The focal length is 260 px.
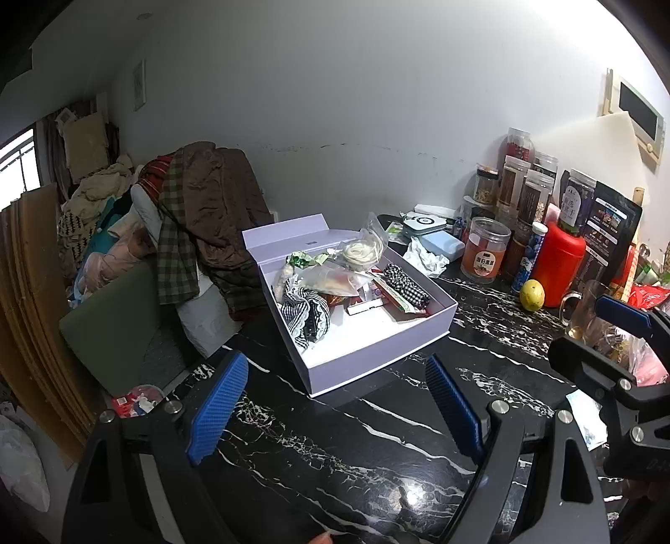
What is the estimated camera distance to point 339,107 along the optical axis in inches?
24.56

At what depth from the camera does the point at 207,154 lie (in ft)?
2.268

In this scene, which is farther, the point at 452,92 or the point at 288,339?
the point at 452,92

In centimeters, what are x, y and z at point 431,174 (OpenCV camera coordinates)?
(26.0, -28.9, 60.5)

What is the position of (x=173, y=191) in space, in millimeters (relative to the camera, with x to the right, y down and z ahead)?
(-468, -266, 610)

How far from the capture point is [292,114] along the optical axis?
0.706 meters

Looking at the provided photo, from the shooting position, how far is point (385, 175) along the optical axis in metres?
0.679

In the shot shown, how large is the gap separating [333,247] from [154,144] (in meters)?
1.689

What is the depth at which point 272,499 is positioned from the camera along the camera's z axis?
17.7 cm

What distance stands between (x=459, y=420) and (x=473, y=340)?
0.318 metres

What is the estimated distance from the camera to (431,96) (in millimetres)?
483

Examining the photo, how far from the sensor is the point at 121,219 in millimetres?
980

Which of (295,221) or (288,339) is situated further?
(295,221)

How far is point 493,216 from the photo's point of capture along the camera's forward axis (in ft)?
1.539

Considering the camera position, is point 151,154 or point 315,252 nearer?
point 315,252

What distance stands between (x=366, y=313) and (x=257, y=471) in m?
0.270

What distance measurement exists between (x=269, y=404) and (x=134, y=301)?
2.702ft

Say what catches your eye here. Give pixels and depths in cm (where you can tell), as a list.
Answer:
- clear plastic pouch (330,278)
- black white-veined marble tabletop (368,451): 22.3 cm
